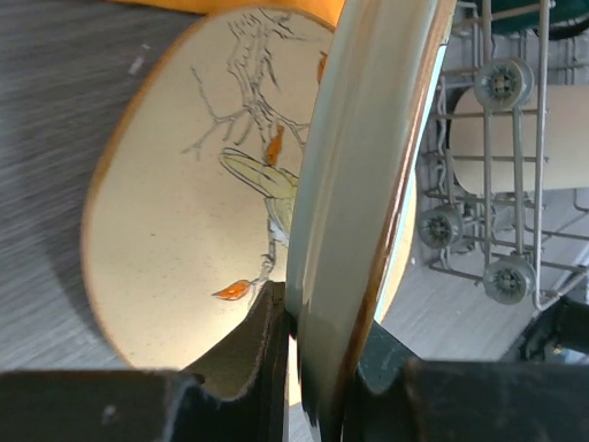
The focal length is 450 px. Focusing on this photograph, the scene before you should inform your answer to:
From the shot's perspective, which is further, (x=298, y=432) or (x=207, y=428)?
(x=298, y=432)

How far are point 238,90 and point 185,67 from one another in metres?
0.033

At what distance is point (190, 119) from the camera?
201mm

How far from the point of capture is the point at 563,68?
1.573ft

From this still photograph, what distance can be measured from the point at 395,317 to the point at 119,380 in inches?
12.91

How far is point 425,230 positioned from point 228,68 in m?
0.186

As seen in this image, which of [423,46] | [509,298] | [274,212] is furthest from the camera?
[509,298]

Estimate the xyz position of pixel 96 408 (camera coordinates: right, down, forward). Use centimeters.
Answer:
(-1.4, 1.3, 3.2)

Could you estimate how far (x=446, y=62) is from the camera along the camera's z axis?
344 millimetres

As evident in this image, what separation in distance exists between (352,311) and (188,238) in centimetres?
15.1

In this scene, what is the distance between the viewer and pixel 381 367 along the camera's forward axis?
0.250 ft

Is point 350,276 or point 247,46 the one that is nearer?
point 350,276

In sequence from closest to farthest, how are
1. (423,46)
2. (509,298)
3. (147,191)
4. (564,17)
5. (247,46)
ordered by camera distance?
(423,46) → (147,191) → (247,46) → (509,298) → (564,17)

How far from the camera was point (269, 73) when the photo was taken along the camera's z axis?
8.88 inches

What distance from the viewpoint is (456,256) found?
1.280 feet

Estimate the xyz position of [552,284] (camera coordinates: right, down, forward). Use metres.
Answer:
(0.333, 0.082, 0.558)

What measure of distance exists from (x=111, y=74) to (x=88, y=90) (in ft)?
0.039

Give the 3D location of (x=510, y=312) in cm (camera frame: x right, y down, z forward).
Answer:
(23.9, 10.1, 48.3)

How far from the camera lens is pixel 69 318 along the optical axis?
0.193m

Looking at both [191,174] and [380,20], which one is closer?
[380,20]

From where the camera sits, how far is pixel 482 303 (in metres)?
0.436

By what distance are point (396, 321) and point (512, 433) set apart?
328mm

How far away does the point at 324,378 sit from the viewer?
0.079 metres
